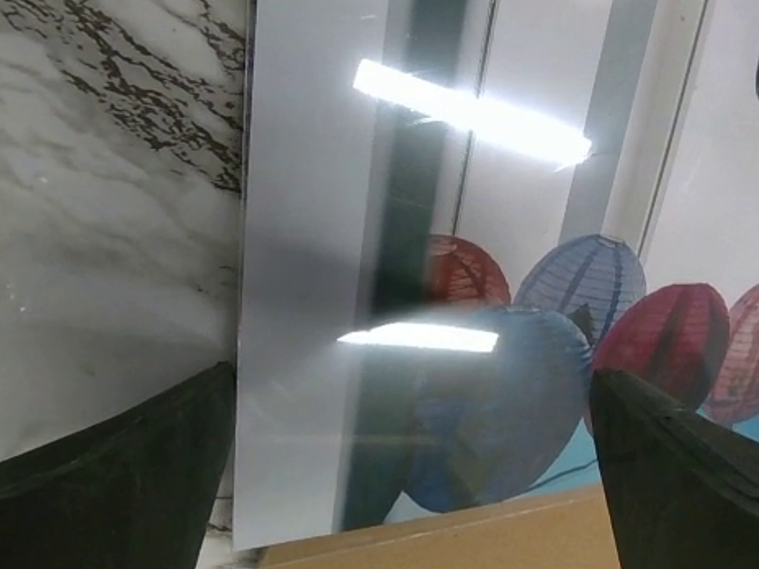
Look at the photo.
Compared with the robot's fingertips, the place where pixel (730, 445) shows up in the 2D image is lower.
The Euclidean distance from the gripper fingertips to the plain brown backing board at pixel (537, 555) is 111 millimeters.
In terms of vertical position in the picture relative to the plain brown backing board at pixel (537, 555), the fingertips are further up.
